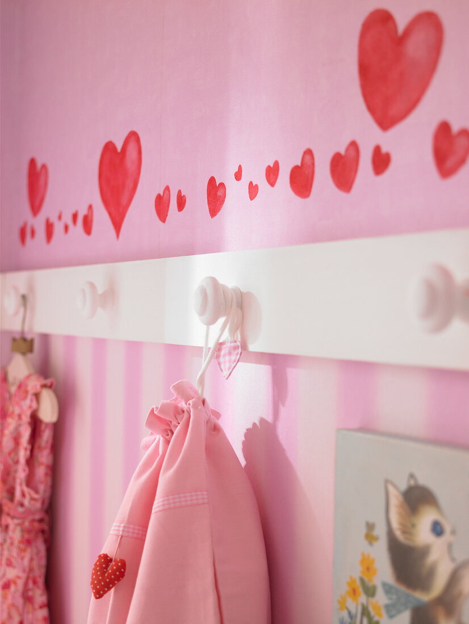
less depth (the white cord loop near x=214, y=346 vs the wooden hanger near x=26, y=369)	The white cord loop.
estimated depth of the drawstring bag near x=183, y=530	80 cm.
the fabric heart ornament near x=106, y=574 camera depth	83 cm.
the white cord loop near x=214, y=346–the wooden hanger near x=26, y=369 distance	44 cm.
